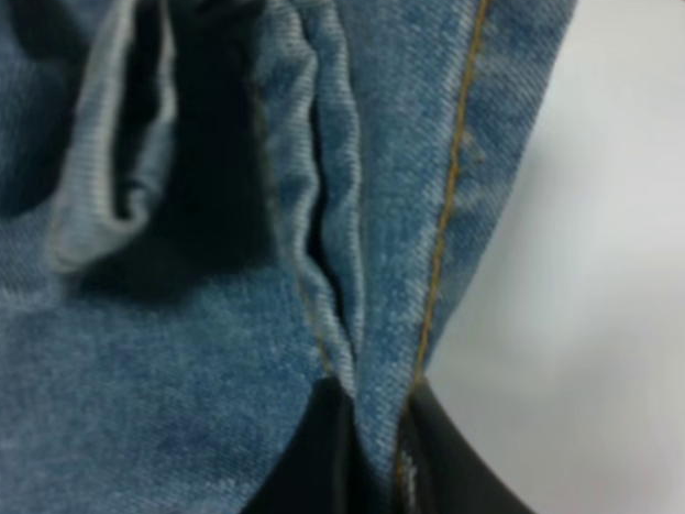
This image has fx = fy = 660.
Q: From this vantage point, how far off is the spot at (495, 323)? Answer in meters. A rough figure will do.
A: Its depth is about 0.26 m.
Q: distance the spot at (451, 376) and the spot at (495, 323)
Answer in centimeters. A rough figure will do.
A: About 3 cm, straight-line.
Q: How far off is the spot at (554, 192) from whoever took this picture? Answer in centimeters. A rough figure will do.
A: About 26 cm from the camera.
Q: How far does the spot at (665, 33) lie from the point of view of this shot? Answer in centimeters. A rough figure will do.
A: About 25 cm from the camera.
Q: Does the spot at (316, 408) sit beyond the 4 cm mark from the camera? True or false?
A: True
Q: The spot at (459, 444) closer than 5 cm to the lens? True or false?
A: False
